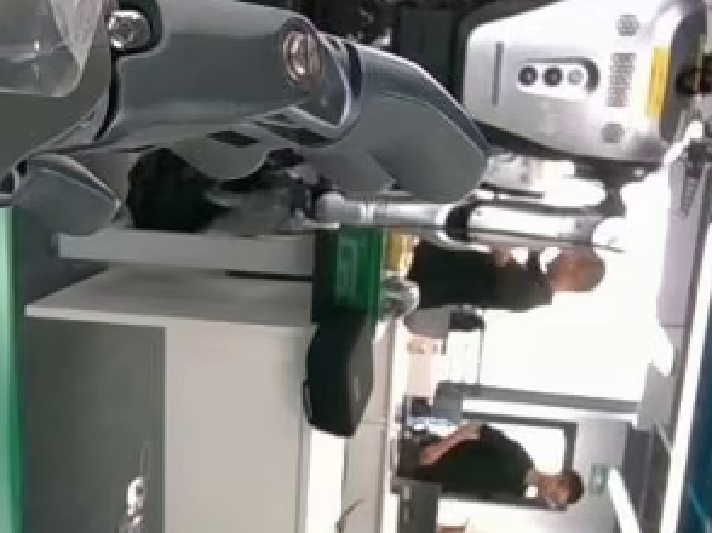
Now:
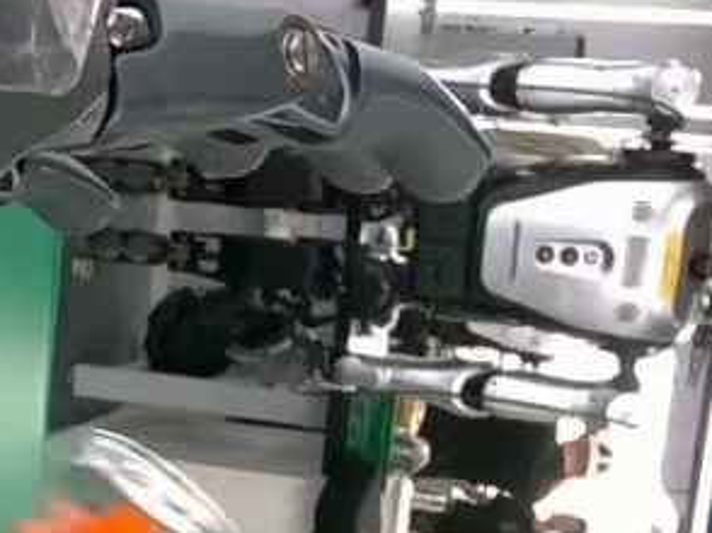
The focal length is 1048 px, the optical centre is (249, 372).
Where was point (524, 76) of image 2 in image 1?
out of view
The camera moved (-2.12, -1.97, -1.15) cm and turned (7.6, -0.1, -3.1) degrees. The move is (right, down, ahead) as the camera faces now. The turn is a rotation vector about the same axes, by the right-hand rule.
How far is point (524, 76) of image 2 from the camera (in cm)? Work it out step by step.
Same point in image 1: out of view, so can't triangulate
Depth ≈ 161.2 cm
